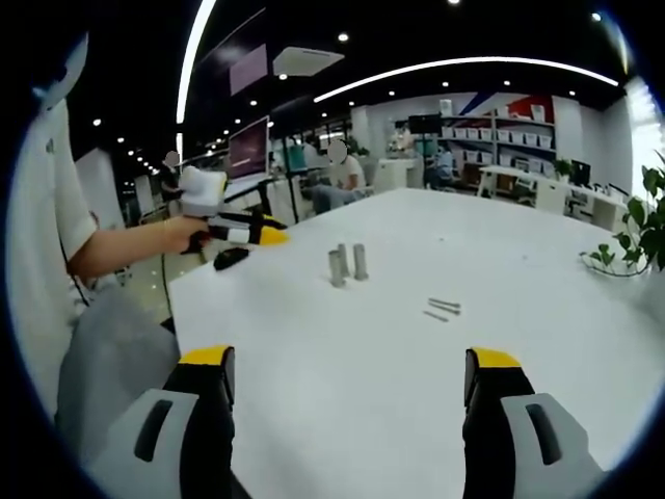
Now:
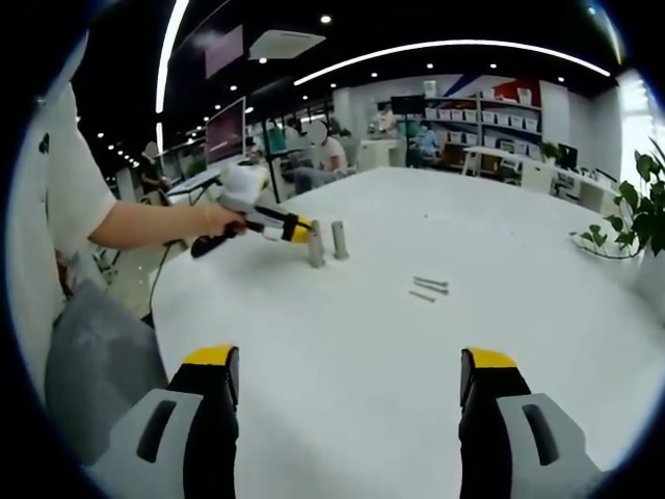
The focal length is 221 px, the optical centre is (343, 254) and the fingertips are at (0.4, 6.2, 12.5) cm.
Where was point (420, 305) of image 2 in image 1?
[433, 324]
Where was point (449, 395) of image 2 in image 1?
[455, 406]
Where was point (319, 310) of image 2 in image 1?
[338, 327]
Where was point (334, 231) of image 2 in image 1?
[355, 253]
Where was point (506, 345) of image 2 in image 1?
[512, 352]
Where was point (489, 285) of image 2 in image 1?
[499, 306]
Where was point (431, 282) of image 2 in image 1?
[444, 303]
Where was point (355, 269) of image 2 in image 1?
[373, 289]
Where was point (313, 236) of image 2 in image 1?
[336, 258]
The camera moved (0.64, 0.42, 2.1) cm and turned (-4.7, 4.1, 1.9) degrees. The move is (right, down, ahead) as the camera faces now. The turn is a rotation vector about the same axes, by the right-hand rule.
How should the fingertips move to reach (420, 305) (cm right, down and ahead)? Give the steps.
Match in image 1: (433, 324)
Lens distortion: small
Corrected for the turn = (433, 324) rotated by (4.7, -4.1, -1.9) degrees = (415, 300)
Shift in x = 415 - 420 = -5 px, too small to triangulate
Estimated depth: about 26.8 cm
Right of the camera: about 10.0 cm
Down from the camera: about 6.6 cm
From the fingertips = (right, down, depth) - fingertips = (10.0, 6.6, 26.8) - (0.4, 6.2, 12.5) = (9.6, 0.4, 14.3) cm
Between the fingers? no
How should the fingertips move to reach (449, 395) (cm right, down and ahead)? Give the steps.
Match in image 1: (455, 406)
Lens distortion: too large to triangulate
Estimated depth: about 15.8 cm
Right of the camera: about 9.9 cm
Down from the camera: about 13.2 cm
From the fingertips = (right, down, depth) - fingertips = (9.9, 13.2, 15.8) - (0.4, 6.2, 12.5) = (9.5, 7.0, 3.3) cm
Between the fingers? no
